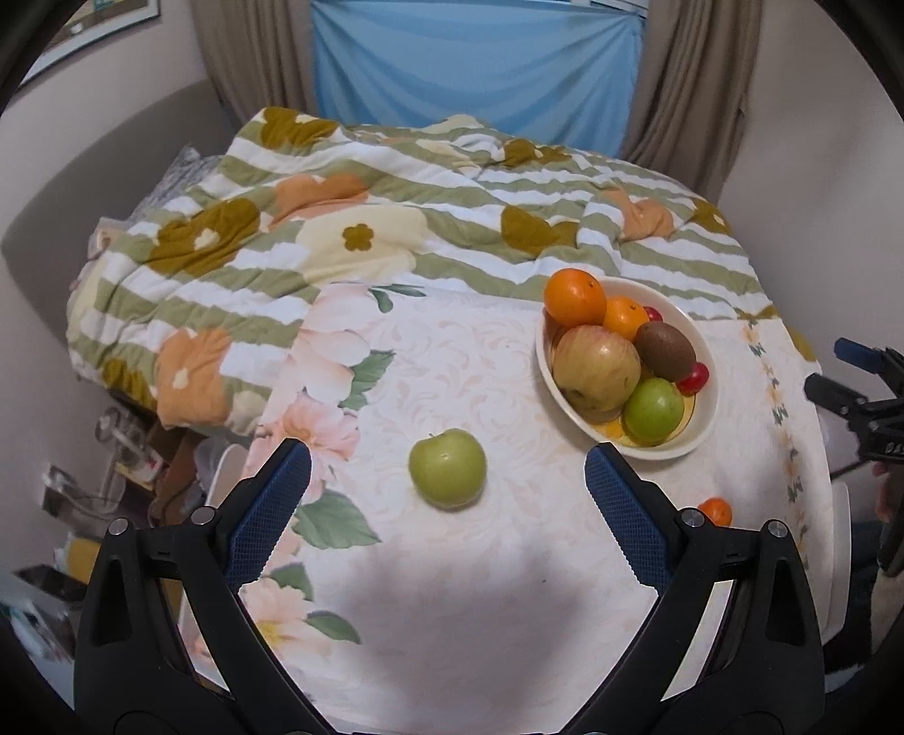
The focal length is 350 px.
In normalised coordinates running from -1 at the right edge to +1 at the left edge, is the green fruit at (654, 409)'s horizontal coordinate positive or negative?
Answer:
Negative.
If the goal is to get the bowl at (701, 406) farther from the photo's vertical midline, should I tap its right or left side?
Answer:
Left.
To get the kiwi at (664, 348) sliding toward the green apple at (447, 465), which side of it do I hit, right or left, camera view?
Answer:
Right.
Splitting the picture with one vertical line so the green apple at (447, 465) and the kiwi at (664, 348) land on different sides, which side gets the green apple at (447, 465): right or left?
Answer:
Left.
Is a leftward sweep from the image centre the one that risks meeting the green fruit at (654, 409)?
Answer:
No.
